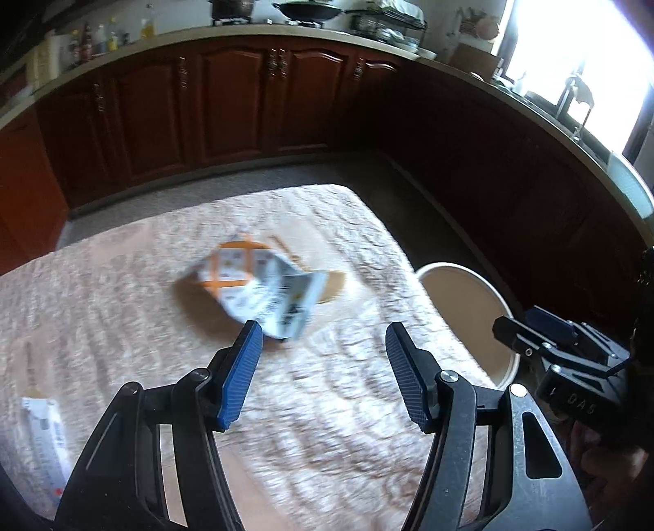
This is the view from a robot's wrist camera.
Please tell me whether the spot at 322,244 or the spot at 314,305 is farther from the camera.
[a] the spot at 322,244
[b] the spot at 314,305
[a] the spot at 322,244
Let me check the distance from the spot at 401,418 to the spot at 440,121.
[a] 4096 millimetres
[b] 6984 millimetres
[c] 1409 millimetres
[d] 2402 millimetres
[c] 1409 millimetres
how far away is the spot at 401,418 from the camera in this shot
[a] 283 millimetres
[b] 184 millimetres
[b] 184 millimetres
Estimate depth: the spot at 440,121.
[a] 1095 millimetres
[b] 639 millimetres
[a] 1095 millimetres
